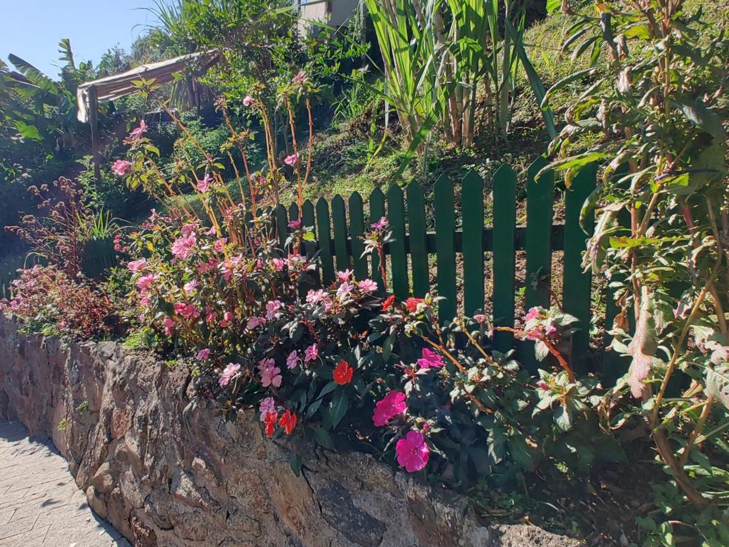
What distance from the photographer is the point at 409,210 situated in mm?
2505

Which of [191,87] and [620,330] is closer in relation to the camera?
[620,330]

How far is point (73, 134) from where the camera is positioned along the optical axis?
33.1 ft

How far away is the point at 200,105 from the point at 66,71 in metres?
3.35

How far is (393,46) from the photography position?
323 cm

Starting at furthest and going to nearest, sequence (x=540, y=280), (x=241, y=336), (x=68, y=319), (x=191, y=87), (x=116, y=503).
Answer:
(x=191, y=87) → (x=68, y=319) → (x=116, y=503) → (x=241, y=336) → (x=540, y=280)

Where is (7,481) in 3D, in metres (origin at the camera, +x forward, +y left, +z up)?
(4.46, 3.36, -1.95)

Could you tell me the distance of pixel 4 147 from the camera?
10.2 metres

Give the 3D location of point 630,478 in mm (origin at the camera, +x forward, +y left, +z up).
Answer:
(1860, -894, -692)

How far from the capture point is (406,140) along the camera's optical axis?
13.5 feet

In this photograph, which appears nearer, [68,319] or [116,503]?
[116,503]

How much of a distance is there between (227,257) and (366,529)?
1521 mm

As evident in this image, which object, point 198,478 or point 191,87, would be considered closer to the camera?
point 198,478

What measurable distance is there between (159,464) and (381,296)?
186 cm

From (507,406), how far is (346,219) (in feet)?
4.63

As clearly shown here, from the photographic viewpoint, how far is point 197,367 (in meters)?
2.80

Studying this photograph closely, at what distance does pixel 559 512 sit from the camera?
1777 millimetres

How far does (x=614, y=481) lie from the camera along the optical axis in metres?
1.86

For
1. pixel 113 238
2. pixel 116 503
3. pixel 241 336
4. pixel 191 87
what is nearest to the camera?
pixel 241 336

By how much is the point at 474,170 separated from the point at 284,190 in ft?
8.42

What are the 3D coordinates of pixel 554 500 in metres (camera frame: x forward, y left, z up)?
(1.83, -0.63, -0.77)

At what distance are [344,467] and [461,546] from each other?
58 cm

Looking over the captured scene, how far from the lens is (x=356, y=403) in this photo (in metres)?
2.32
